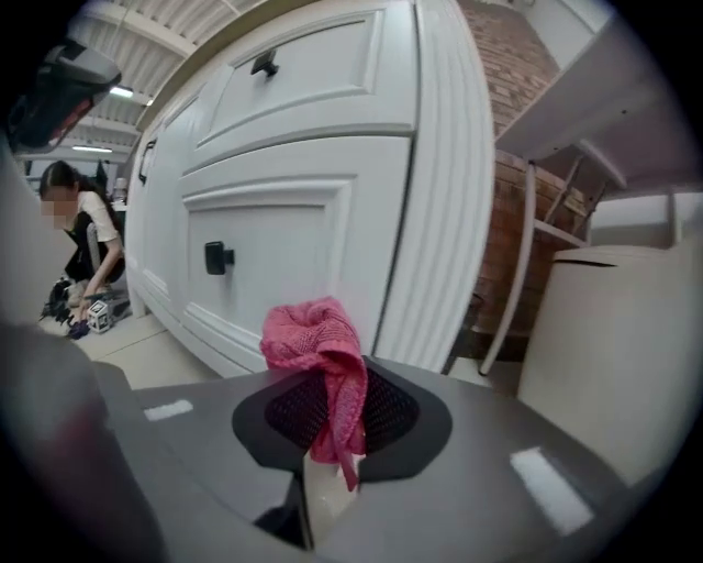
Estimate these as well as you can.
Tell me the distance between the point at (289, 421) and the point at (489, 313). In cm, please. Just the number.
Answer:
85
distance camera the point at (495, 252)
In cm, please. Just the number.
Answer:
54
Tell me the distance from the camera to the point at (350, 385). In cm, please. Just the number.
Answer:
9
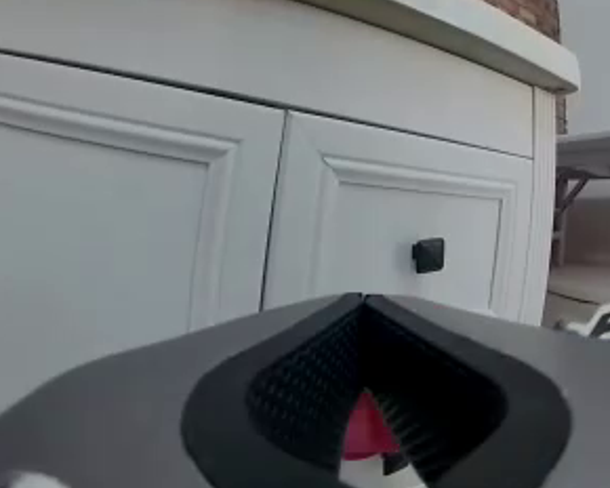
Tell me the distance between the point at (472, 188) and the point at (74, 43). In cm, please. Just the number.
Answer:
38
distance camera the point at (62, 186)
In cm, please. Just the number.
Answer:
21
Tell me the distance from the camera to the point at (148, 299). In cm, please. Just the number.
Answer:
24
